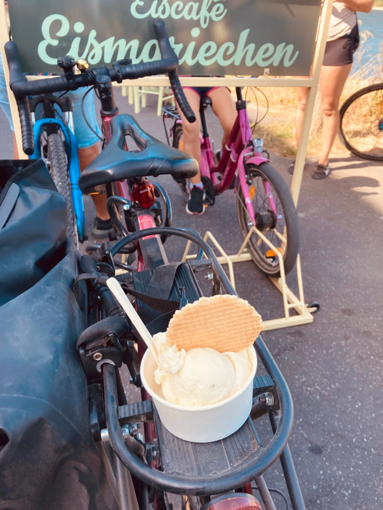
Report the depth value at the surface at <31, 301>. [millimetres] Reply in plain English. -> The camera is separated from the surface at <31, 301> by 436 millimetres.
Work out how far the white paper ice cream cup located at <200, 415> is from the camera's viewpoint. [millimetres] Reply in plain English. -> The white paper ice cream cup located at <200, 415> has a depth from the camera of 389 millimetres.
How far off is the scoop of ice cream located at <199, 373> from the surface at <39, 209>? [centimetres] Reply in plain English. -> As the crow flies, the surface at <39, 209> to the scoop of ice cream located at <199, 373> is 22.8 centimetres.
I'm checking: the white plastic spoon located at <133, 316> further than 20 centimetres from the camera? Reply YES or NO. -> YES
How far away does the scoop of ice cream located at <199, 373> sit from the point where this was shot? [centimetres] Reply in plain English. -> The scoop of ice cream located at <199, 373> sits 39.8 centimetres from the camera.
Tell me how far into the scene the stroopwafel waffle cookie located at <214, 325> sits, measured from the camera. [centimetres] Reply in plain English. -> The range from the camera to the stroopwafel waffle cookie located at <214, 325> is 40.9 centimetres.
